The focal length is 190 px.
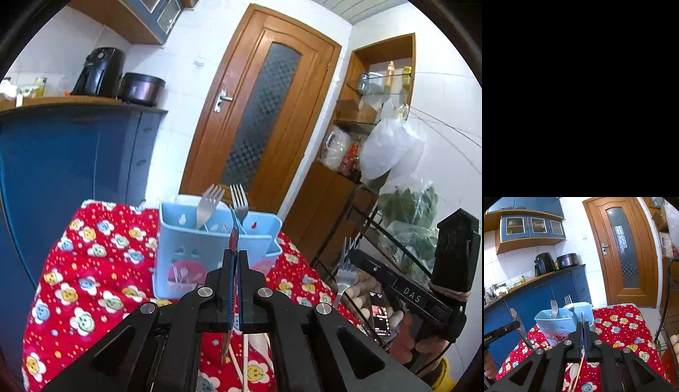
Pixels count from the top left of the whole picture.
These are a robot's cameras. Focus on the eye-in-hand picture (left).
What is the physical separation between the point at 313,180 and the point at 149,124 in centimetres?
119.0

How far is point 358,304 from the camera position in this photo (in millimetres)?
385

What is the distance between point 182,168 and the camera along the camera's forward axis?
4.648 ft

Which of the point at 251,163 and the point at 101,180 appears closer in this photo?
the point at 101,180

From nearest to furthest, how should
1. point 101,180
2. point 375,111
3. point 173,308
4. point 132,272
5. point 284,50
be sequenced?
1. point 173,308
2. point 132,272
3. point 101,180
4. point 375,111
5. point 284,50

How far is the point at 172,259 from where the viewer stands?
0.210 metres

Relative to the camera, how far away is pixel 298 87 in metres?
1.183

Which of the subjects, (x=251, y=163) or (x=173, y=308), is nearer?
(x=173, y=308)

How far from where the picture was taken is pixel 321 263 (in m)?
0.532

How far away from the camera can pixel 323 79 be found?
114.4 cm

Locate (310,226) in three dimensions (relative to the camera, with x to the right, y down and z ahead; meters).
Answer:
(0.475, 0.132, 1.147)

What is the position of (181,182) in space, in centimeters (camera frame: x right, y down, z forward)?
(-45.5, -19.8, 145.6)

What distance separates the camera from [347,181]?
91.7 cm

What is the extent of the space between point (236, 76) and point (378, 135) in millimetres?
1055

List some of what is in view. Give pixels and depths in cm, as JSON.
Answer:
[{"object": "wooden door", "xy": [265, 115], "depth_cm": 128.3}, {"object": "fork", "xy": [346, 271], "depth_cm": 19.7}, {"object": "hanging plastic bags", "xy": [388, 148], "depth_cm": 52.2}, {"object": "red flowered cloth", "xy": [90, 271], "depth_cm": 21.6}, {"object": "pale blue utensil caddy", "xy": [193, 250], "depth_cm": 21.3}]

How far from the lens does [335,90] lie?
1153mm

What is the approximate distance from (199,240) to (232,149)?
1271 millimetres

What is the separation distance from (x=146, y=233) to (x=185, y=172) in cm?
113.1
